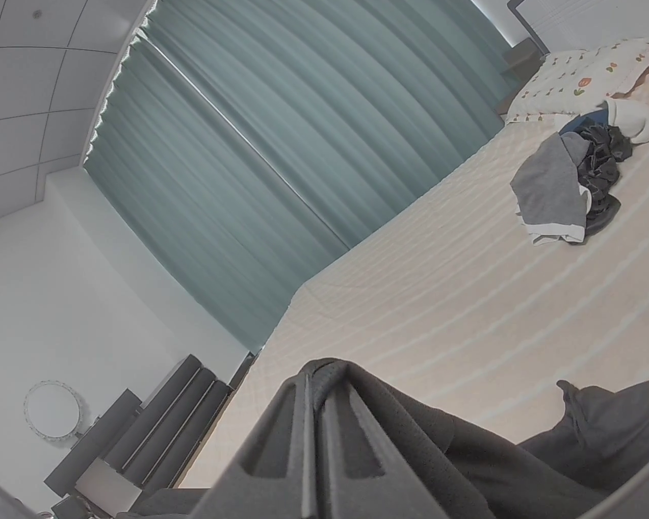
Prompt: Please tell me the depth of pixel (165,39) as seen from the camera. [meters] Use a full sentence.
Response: In camera coordinates, pixel (165,39) has a depth of 1.44 m.

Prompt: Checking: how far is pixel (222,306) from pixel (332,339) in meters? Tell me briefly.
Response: Straight-line distance, pixel (222,306) to pixel (332,339): 2.00 m.

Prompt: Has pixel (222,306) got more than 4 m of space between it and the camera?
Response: No.

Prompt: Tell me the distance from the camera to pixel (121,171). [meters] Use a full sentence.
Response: The camera is separated from pixel (121,171) by 2.08 m.

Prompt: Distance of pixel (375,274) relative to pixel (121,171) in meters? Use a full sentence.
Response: The actual distance between pixel (121,171) and pixel (375,274) is close to 2.59 m.

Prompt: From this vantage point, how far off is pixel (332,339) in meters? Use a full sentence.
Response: The camera sees pixel (332,339) at a depth of 0.86 m.

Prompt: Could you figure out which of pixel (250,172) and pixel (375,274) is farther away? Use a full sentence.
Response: Comparing how far pixel (250,172) and pixel (375,274) are from the camera, the farther is pixel (250,172).

